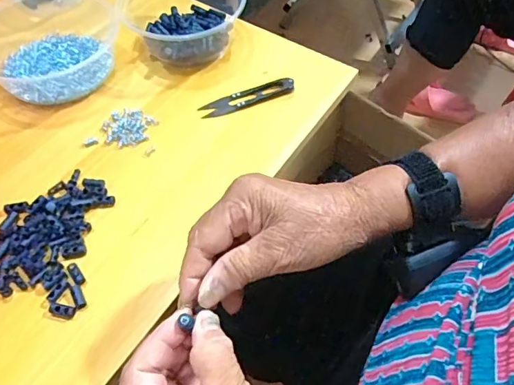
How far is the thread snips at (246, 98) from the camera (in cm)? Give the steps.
Opposite edges: (200, 111), (293, 81)
Physical size: about 10.4 cm
Apparent size = sqrt((293 - 200)^2 + (111 - 81)^2) = 98 px
Focal length: about 460 px
Depth = focal length * physical size / apparent size = 460 * 10.4 / 98 = 48.8 cm
